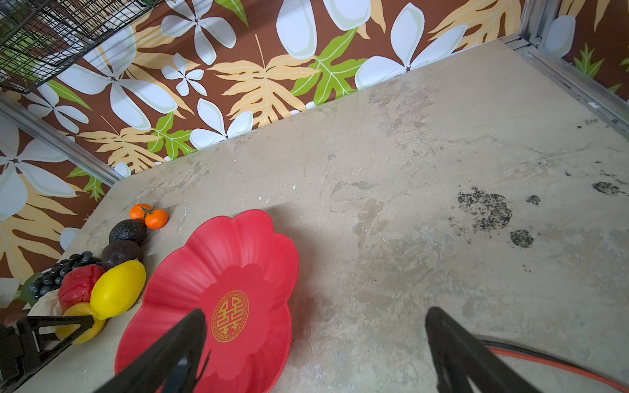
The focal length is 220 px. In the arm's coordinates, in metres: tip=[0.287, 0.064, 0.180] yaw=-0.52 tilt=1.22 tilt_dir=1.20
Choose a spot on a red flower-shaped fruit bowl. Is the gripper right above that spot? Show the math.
Red flower-shaped fruit bowl: pixel (230, 274)
Where the gripper would land: (379, 366)
Gap right in the image: about -0.202 m
Gap up in the image: about 0.115 m
Image right, in the arm's axes = (cos(yaw), sin(yaw)) = (cos(-0.52), sin(-0.52)) = (0.868, -0.497)
Image up, in the arm's axes = (-sin(yaw), cos(yaw)) = (0.497, 0.868)
Move = gap right * image right + gap up * image up = -0.202 * (0.868, -0.497) + 0.115 * (0.497, 0.868) = (-0.118, 0.200) m
Goal = tip + move = (0.287, 0.064) + (-0.118, 0.200) = (0.169, 0.264) m
Length of the move = sqrt((-0.118)^2 + 0.200^2) = 0.232 m
Lined up (within 0.02 m)? 0.232 >= 0.02, so no
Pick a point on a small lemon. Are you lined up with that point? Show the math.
Small lemon: pixel (119, 285)
Where the gripper would land: (379, 366)
Gap right in the image: about -0.386 m
Gap up in the image: about 0.112 m
Image right, in the arm's axes = (cos(yaw), sin(yaw)) = (cos(-0.52), sin(-0.52)) = (0.868, -0.497)
Image up, in the arm's axes = (-sin(yaw), cos(yaw)) = (0.497, 0.868)
Move = gap right * image right + gap up * image up = -0.386 * (0.868, -0.497) + 0.112 * (0.497, 0.868) = (-0.279, 0.289) m
Goal = tip + move = (0.287, 0.064) + (-0.279, 0.289) = (0.008, 0.353) m
Length of the move = sqrt((-0.279)^2 + 0.289^2) = 0.402 m
Lined up (within 0.02 m)? 0.402 >= 0.02, so no
